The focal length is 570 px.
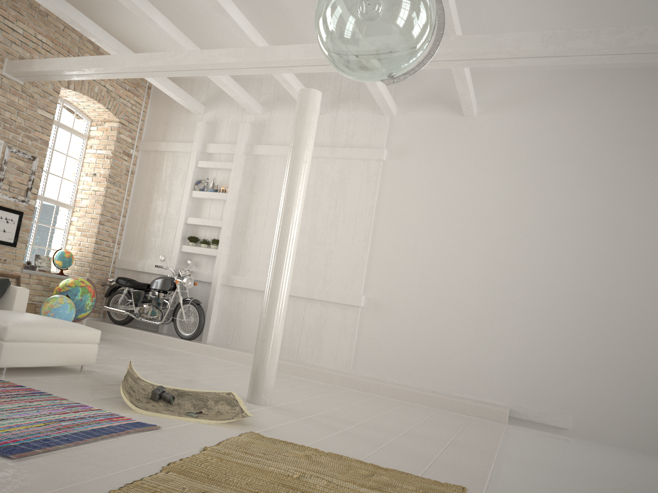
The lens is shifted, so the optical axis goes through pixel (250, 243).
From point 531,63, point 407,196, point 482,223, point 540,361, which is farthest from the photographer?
point 407,196

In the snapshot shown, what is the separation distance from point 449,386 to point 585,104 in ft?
13.7

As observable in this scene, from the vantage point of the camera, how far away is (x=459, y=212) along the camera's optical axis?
8.10m

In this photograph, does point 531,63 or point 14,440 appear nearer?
point 14,440

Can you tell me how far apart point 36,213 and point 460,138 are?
269 inches

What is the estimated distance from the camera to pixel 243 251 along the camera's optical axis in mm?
9459

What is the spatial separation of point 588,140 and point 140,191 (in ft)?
23.6

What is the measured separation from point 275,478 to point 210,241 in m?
6.84

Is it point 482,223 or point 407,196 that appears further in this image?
point 407,196

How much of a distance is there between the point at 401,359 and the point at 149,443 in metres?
5.46

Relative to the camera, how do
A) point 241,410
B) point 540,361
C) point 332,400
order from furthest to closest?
point 540,361 > point 332,400 > point 241,410

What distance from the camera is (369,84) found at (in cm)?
773

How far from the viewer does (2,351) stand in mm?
4559

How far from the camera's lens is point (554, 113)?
25.5 feet

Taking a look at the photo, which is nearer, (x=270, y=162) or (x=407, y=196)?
(x=407, y=196)

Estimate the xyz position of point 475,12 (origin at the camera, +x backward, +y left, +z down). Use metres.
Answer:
(-6.83, -2.68, -2.76)

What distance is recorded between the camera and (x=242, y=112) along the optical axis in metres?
9.94

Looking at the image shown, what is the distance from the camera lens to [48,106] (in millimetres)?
8741

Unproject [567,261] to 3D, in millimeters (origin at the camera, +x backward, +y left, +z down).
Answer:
(-7411, -4109, 233)

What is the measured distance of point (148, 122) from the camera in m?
10.8

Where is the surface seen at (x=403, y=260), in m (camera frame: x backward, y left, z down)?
(-8.32, -2.23, 0.25)

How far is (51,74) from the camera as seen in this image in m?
7.70

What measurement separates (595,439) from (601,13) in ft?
16.4
